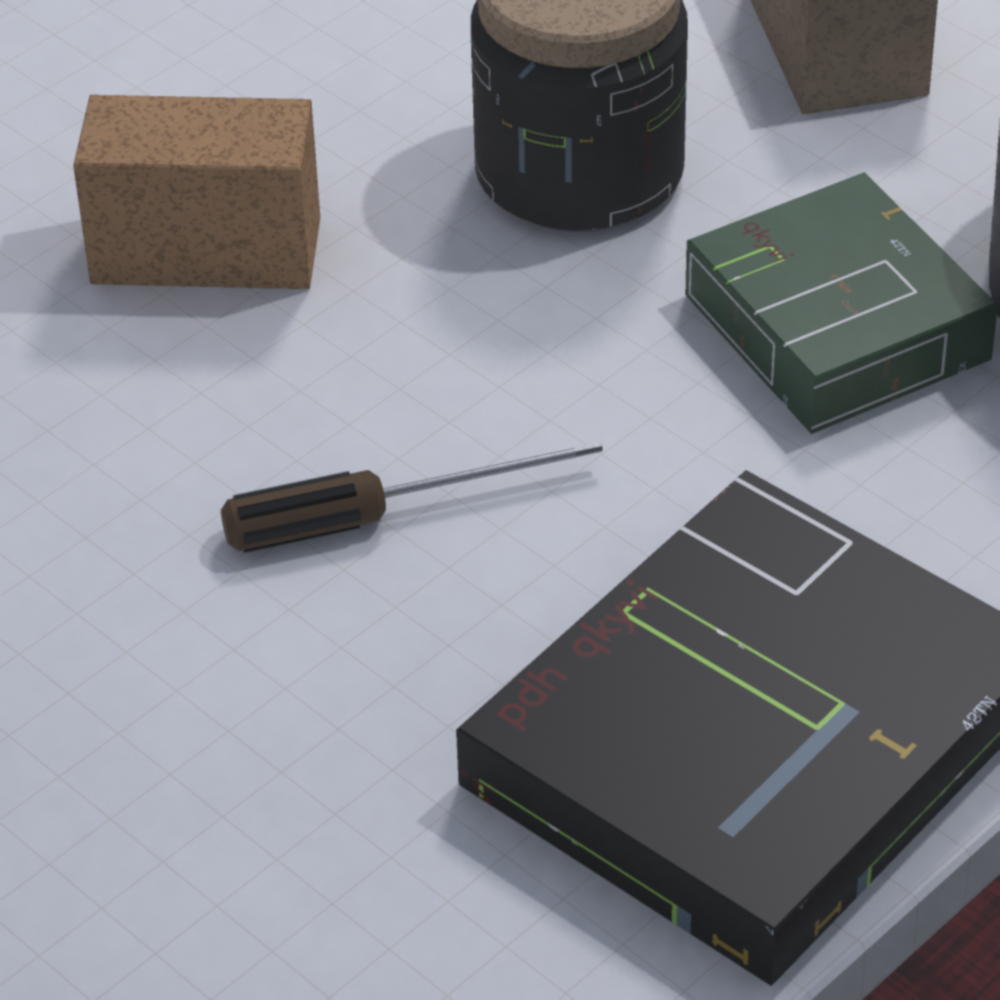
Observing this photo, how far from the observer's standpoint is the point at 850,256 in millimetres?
1218

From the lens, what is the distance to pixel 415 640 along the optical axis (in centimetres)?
112.6

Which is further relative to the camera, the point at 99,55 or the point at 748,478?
the point at 99,55

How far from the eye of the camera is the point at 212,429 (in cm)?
120.1

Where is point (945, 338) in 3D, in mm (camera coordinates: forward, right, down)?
(1196, 161, -59)

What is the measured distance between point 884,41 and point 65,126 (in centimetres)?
32.9

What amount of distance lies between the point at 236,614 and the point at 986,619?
256mm

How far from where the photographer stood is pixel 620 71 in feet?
4.00

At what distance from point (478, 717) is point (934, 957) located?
3.873 feet

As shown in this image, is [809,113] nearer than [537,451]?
No

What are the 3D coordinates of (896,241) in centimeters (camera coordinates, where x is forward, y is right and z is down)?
(122.3, 14.7, -9.6)

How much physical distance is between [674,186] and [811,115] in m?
0.08

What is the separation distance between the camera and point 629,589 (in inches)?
43.32

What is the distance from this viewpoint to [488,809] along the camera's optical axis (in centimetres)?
107.2

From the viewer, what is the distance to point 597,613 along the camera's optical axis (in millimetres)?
1093

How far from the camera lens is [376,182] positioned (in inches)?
51.13

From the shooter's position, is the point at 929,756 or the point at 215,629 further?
the point at 215,629
